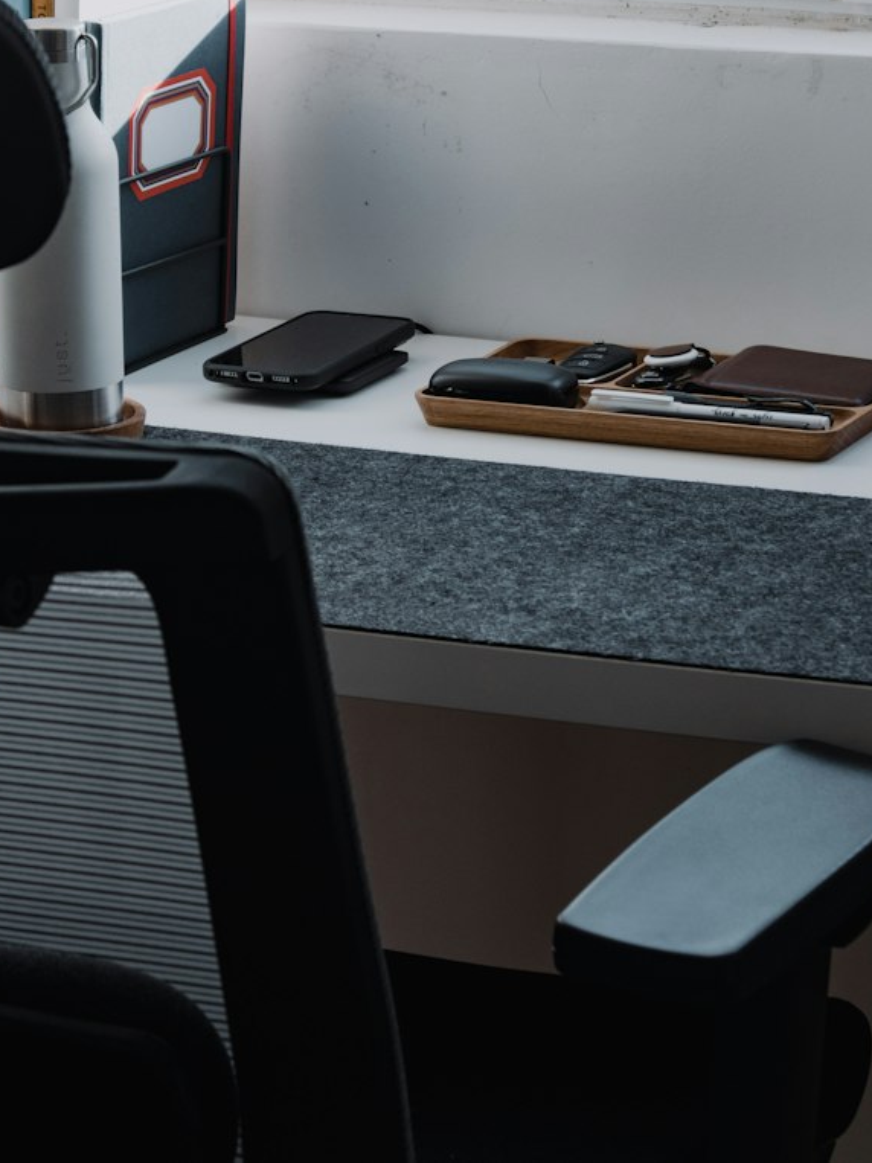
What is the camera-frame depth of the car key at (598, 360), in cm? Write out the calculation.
Edges: (563, 369), (636, 354)
Physical size across the line of sight ≈ 4.4 cm
Size in the image = √((636 - 563)² + (369 - 354)²) = 75 px
Focal length ≈ 4930 px
Depth = focal length · physical size / size in the image = 4930 · 4.4 / 75 = 289.2 cm
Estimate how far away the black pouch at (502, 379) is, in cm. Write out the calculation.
Edges: (430, 377), (579, 390)
Physical size across the line of sight ≈ 8.6 cm
Size in the image = √((579 - 430)² + (390 - 377)²) = 150 px
Depth = focal length · physical size / size in the image = 4930 · 8.6 / 150 = 282.7 cm
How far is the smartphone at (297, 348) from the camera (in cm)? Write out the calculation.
Edges: (207, 359), (405, 358)
Physical size across the line of sight ≈ 11.6 cm
Size in the image = √((405 - 207)² + (359 - 358)²) = 198 px
Depth = focal length · physical size / size in the image = 4930 · 11.6 / 198 = 288.8 cm
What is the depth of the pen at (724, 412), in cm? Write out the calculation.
Edges: (586, 398), (832, 421)
Physical size across the line of sight ≈ 13.8 cm
Size in the image = √((832 - 586)² + (421 - 398)²) = 247 px
Depth = focal length · physical size / size in the image = 4930 · 13.8 / 247 = 275.4 cm
